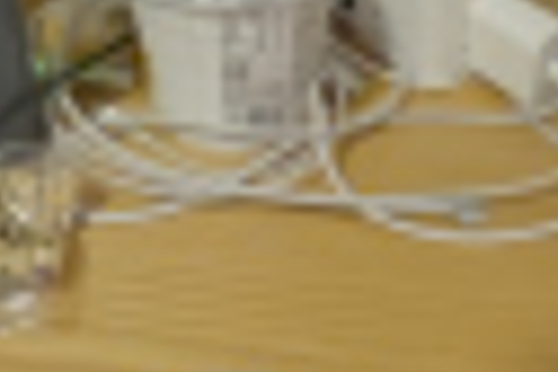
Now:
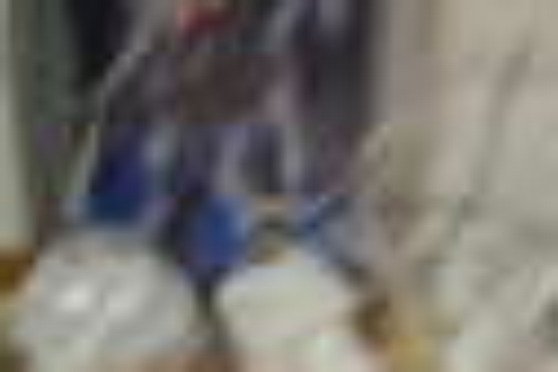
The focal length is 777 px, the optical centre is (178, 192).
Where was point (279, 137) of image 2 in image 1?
out of view
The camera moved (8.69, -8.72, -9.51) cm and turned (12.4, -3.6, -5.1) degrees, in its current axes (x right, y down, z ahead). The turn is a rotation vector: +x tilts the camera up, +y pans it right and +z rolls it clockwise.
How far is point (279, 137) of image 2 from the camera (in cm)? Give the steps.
Match in image 1: out of view, so can't triangulate
Depth by eye: about 44.5 cm
